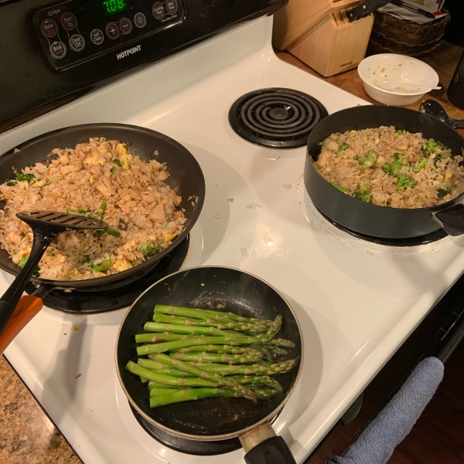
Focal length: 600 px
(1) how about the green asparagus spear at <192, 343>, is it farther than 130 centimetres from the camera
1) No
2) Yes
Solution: 1
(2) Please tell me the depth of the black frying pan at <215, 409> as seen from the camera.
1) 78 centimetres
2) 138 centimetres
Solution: 1
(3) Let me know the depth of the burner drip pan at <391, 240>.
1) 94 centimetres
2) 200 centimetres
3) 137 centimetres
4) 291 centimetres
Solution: 1
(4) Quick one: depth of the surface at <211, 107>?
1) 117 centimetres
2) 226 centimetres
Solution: 1
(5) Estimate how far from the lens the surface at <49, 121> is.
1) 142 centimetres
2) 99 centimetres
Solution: 2
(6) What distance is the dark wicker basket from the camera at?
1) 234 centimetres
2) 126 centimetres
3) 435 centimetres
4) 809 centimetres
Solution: 2
